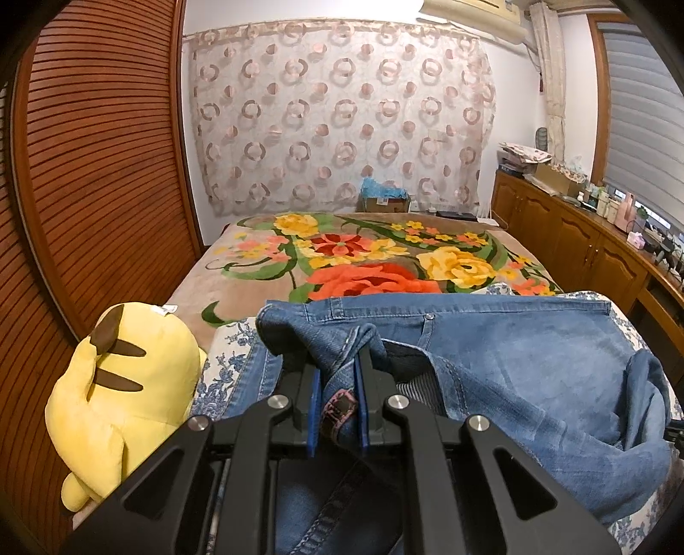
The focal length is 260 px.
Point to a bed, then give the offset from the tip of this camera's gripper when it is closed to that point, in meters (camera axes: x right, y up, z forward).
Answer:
[240,278], offset (-0.299, 0.051, 0.619)

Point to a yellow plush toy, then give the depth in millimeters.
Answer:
(124, 384), 273 millimeters

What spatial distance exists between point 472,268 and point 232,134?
1726mm

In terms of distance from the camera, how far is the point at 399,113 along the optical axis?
153.3 cm

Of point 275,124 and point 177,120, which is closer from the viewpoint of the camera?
point 177,120

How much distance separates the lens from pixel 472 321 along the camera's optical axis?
26.4 centimetres

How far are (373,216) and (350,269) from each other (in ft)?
1.618

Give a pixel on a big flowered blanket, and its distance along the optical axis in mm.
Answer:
(385, 256), 961 mm

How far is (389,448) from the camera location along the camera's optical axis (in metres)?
0.062

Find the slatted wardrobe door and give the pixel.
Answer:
[98, 150]

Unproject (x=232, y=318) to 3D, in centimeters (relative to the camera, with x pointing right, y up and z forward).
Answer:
(-25.5, -8.3, 58.8)

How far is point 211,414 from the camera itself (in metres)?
0.185

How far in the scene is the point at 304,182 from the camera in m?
1.792

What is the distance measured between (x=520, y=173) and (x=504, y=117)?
1.680 feet

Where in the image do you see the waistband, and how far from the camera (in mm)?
(470, 310), 276 mm

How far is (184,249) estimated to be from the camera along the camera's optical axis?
0.890m

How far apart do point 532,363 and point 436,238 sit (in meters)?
0.964

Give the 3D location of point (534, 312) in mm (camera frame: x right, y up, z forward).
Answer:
(255, -38, 273)

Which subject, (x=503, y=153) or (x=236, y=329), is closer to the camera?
(x=236, y=329)

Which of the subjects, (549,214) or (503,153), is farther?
(503,153)

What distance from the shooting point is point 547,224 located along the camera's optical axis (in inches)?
50.68

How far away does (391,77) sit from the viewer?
1374 millimetres
